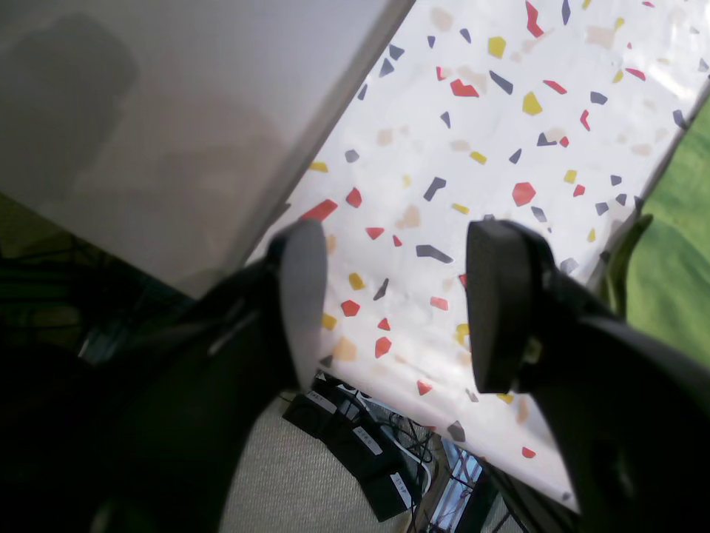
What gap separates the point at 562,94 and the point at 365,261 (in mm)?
148

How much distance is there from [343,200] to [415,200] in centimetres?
3.8

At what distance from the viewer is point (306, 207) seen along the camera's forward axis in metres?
0.202

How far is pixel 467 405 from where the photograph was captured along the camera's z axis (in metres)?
0.196

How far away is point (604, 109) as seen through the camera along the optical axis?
0.710 feet

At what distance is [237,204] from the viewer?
0.211m

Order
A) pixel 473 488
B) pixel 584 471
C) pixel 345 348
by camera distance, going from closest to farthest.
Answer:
pixel 584 471
pixel 345 348
pixel 473 488

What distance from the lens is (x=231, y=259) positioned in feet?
0.685

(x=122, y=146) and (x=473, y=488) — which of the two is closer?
(x=122, y=146)

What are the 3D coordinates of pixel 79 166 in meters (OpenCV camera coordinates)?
(-0.131, -0.048, 0.210)

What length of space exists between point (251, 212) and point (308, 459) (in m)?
0.906

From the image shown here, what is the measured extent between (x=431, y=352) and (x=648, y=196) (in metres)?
0.156

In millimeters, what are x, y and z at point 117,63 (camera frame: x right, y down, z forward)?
(-116, -100, 213)

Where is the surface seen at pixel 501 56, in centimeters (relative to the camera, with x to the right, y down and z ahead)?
(8.1, -11.7, 21.6)

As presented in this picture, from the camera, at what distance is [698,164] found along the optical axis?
213mm

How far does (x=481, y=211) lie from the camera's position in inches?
8.37

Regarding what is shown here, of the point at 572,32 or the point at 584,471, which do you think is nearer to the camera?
the point at 584,471

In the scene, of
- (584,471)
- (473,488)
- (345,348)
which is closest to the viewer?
(584,471)

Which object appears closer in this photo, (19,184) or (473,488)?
(19,184)

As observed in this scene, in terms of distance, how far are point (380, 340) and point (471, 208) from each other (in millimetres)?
86

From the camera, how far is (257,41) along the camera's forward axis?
21.6 cm

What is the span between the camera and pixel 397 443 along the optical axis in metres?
0.933

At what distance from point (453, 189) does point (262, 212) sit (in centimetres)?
10.0
